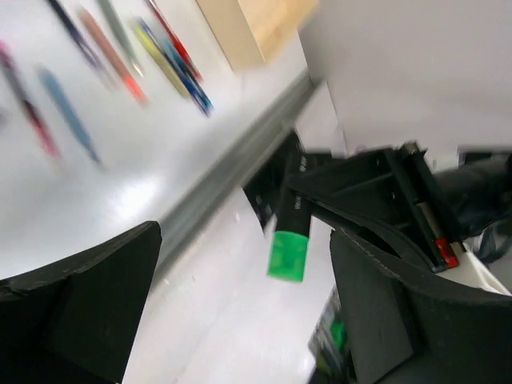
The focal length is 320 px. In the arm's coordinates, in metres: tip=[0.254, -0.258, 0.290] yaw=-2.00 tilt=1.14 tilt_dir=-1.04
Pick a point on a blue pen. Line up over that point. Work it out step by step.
Blue pen: at (52, 86)
Where the gripper would land: (42, 201)
Gap right in the picture ≈ 0.010 m
Gap up in the picture ≈ 0.120 m
Picture right, in the arm's axes = (cos(yaw), sin(yaw)) = (cos(-2.00), sin(-2.00)) = (-0.416, -0.909)
Picture up, in the arm's axes = (-sin(yaw), cos(yaw)) = (0.909, -0.416)
Move = gap right × picture right + gap up × picture up = 0.010 × (-0.416, -0.909) + 0.120 × (0.909, -0.416) = (0.105, -0.059) m
New position = tip + move = (0.254, -0.258) + (0.105, -0.059) = (0.359, -0.317) m
Distance to move = √(0.105² + (-0.059)²) = 0.120 m
Lined up already (within 0.02 m)? 0.120 ≥ 0.02, so no
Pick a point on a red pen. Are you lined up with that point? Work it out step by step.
Red pen: at (174, 40)
Where the gripper would land: (42, 201)
Gap right in the picture ≈ 0.160 m
Gap up in the picture ≈ 0.216 m
Picture right, in the arm's axes = (cos(yaw), sin(yaw)) = (cos(-2.00), sin(-2.00)) = (-0.416, -0.909)
Picture up, in the arm's axes = (-sin(yaw), cos(yaw)) = (0.909, -0.416)
Move = gap right × picture right + gap up × picture up = 0.160 × (-0.416, -0.909) + 0.216 × (0.909, -0.416) = (0.130, -0.235) m
New position = tip + move = (0.254, -0.258) + (0.130, -0.235) = (0.384, -0.493) m
Distance to move = √(0.130² + (-0.235)²) = 0.269 m
Lined up (within 0.02 m)? 0.269 ≥ 0.02, so no
